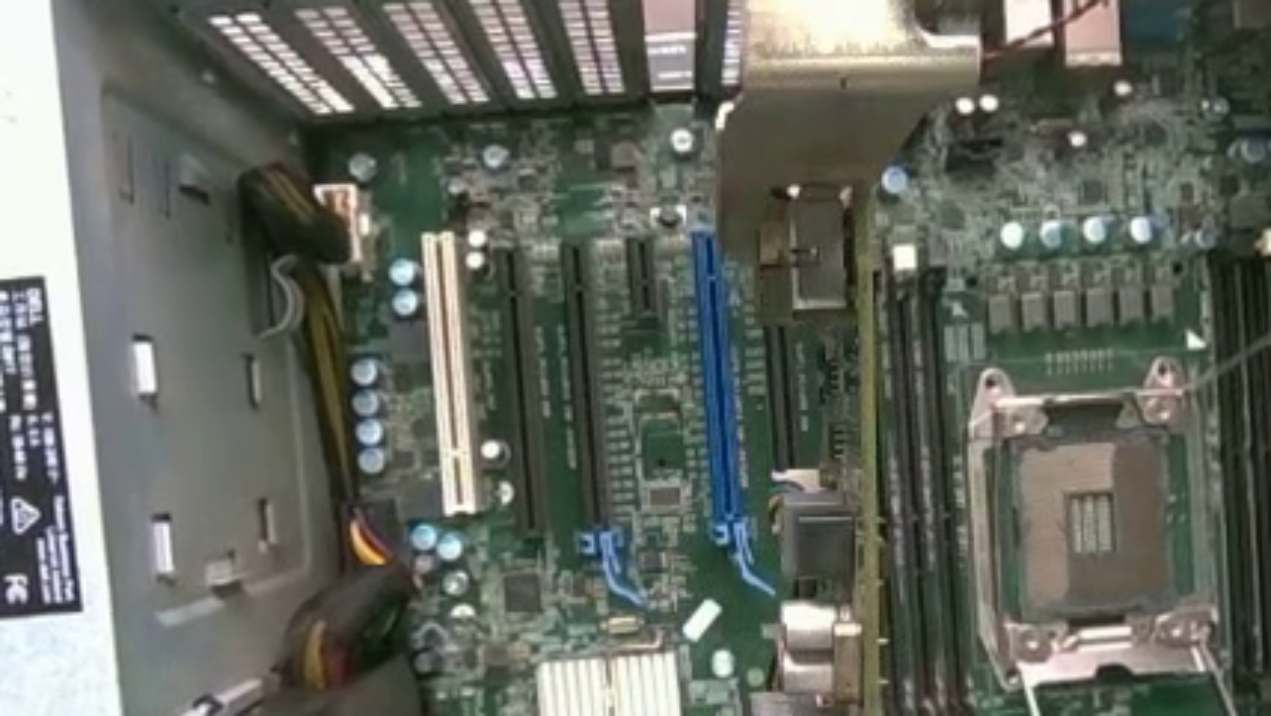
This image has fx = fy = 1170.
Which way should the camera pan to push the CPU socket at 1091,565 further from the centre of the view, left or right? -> Left
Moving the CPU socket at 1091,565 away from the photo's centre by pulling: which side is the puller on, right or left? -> Right
